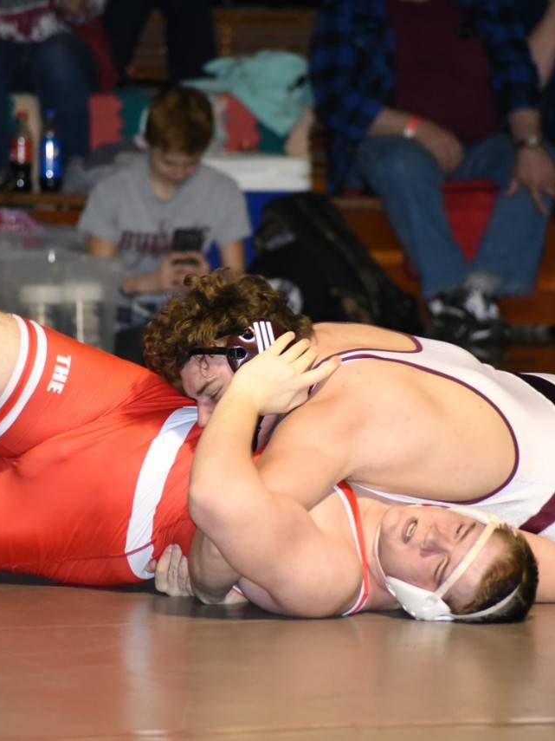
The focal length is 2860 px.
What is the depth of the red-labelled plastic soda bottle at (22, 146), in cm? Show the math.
Endpoints: (20, 111), (21, 191)
Physical size: about 38.6 cm
Size in the image = sqrt((21 - 20)^2 + (191 - 111)^2) = 80 px
Depth = focal length * physical size / size in the image = 2860 * 38.6 / 80 = 1380.0 cm
